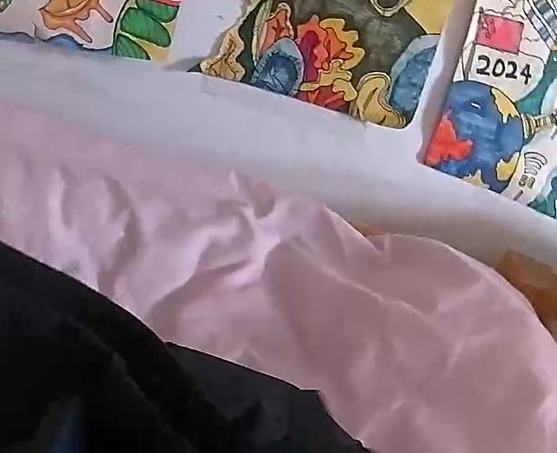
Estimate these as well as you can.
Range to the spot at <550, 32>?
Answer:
Estimated at 0.416 m.
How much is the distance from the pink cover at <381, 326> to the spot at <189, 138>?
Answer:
Somewhere around 0.297 m.
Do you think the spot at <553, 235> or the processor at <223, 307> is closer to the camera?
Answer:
No processor in view, so I can't say.
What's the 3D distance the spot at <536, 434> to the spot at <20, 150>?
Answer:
Roughly 0.465 m in a straight line.
